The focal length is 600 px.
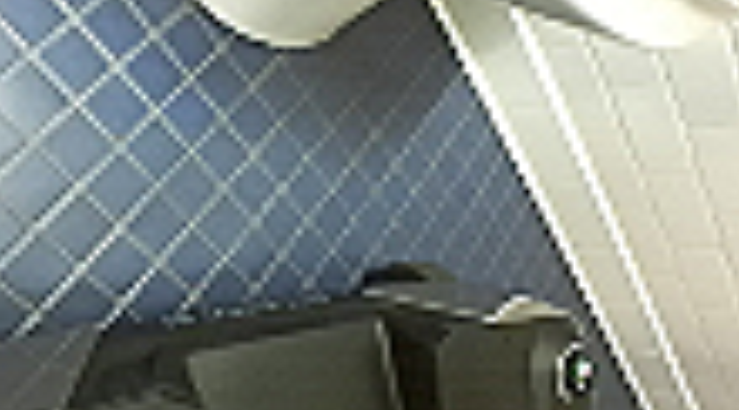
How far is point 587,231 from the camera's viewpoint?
0.99 meters

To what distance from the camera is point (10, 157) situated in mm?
522

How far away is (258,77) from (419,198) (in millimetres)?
276

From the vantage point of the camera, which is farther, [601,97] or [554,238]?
[554,238]

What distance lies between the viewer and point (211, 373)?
391 millimetres

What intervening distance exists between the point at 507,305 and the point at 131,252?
14.14 inches

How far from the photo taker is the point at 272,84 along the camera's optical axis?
692mm

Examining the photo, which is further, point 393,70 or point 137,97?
point 393,70

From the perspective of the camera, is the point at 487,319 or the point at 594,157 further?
the point at 594,157

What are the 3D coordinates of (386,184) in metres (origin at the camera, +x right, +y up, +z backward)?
(0.022, 0.025, -0.791)

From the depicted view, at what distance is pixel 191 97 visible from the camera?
0.63 metres

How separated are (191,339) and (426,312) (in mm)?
196

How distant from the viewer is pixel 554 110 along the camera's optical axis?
878 millimetres

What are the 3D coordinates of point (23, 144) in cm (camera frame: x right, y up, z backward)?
(-30.5, 5.3, -53.1)

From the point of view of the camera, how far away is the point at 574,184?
0.94 meters

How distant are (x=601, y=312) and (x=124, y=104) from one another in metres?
0.89

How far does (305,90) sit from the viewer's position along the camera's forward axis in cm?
71.9

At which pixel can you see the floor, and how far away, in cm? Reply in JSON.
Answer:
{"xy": [10, 137], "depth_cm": 52.4}
